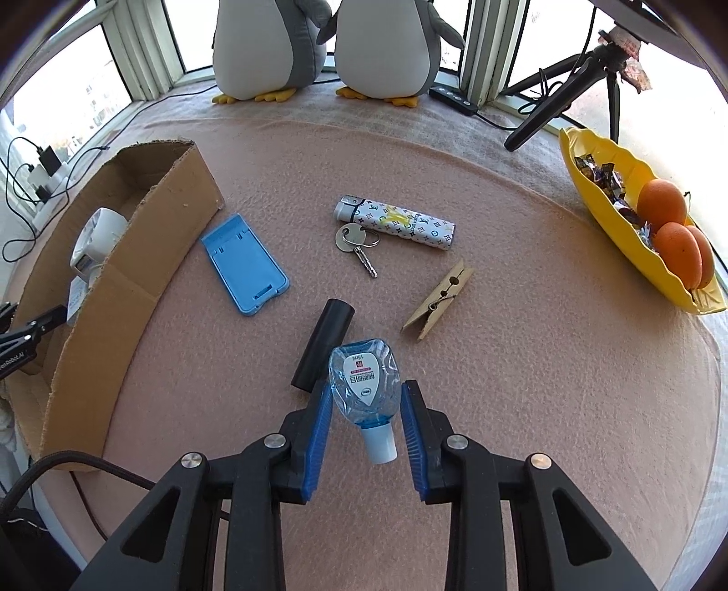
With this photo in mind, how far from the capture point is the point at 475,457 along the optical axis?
0.229 ft

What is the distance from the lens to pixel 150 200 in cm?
12.4

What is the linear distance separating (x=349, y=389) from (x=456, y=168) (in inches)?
8.15

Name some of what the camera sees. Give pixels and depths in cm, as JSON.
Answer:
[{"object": "black tube", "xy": [326, 339], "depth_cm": 14.4}, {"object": "wooden clothespin", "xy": [439, 299], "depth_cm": 15.2}, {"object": "cardboard box", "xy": [132, 272], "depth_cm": 13.1}, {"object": "key", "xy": [357, 245], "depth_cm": 17.4}, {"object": "patterned lighter", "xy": [396, 223], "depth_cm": 17.5}, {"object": "blue phone stand", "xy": [245, 266], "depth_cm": 17.2}]

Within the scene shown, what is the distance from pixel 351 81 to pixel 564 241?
29.2 centimetres

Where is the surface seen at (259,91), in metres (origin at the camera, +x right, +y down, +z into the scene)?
(-0.145, -0.308, 0.273)

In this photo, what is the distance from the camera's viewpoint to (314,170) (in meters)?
0.212

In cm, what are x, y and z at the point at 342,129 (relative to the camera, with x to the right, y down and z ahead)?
(-2.3, -18.7, 23.7)

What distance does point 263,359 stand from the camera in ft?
0.503

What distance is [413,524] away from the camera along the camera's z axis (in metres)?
0.118

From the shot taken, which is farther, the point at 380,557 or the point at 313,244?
the point at 313,244

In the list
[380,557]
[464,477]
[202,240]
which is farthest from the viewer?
[202,240]

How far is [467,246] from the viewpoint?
18.1cm

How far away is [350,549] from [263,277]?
170 mm

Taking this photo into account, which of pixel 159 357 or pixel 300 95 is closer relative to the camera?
pixel 159 357

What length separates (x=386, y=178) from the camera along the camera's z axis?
0.207 meters

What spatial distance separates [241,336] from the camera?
6.24 inches

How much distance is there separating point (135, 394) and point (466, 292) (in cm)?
23.6
